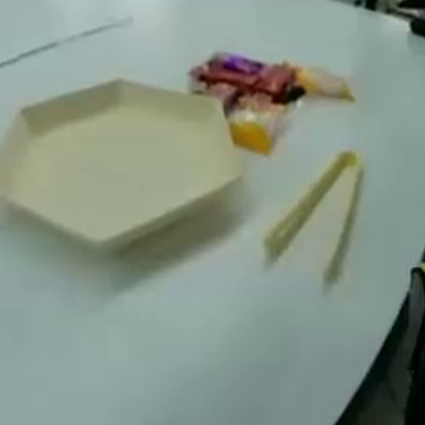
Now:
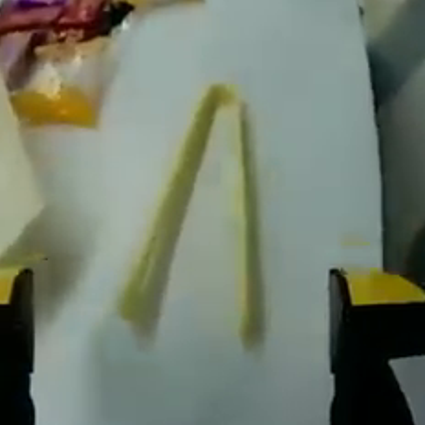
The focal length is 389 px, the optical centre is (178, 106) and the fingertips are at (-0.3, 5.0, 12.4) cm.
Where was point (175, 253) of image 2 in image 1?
[298, 231]
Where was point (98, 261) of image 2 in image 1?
[253, 219]
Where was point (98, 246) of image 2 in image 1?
[252, 213]
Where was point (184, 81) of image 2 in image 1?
[328, 146]
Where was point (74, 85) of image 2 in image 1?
[262, 127]
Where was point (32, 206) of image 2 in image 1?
[230, 174]
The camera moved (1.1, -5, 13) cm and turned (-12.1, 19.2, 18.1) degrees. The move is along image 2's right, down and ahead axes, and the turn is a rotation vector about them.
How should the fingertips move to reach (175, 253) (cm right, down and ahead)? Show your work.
In image 1: (298, 231)
Lens distortion: large, but it has little effect on this depth
With the camera's turn undone = (298, 231) rotated by (12.1, -19.2, -18.1) degrees = (181, 122)
Disparity in y = 122 − 253 = -131 px
Pixels from centre = 122 − 106 = 16 px
Depth = (focal length × move down − pixels from centre × move ahead) / disparity = (389 × (-5) − 16 × 13) / (-131) = (-1945 − 208) / (-131) = -2153 / (-131) = 16.4 cm
Right of the camera ≈ -0.1 cm
Down from the camera ≈ 6.5 cm
Offset = (right, down, depth) − fingertips = (-0.1, 6.5, 16.4) − (-0.3, 5.0, 12.4) = (0.2, 1.5, 4.0) cm
If I closed now, would that point be between the fingertips? no
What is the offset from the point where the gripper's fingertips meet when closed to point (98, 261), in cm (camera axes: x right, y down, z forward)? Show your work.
In image 1: (253, 219)
Lens distortion: large, but it has little effect on this depth
With the camera's turn undone = (253, 219) rotated by (12.1, -19.2, -18.1) degrees = (140, 126)
Disparity in y = 126 − 261 = -135 px
Pixels from centre = 126 − 106 = 20 px
Depth = (focal length × move down − pixels from centre × move ahead) / disparity = (389 × (-5) − 20 × 13) / (-135) = (-1945 − 260) / (-135) = -2205 / (-135) = 16.3 cm
Right of the camera ≈ -3.6 cm
Down from the camera ≈ 7.0 cm
Offset = (right, down, depth) − fingertips = (-3.6, 7.0, 16.3) − (-0.3, 5.0, 12.4) = (-3.3, 2.0, 3.9) cm
If I closed now, would that point be between the fingertips? no
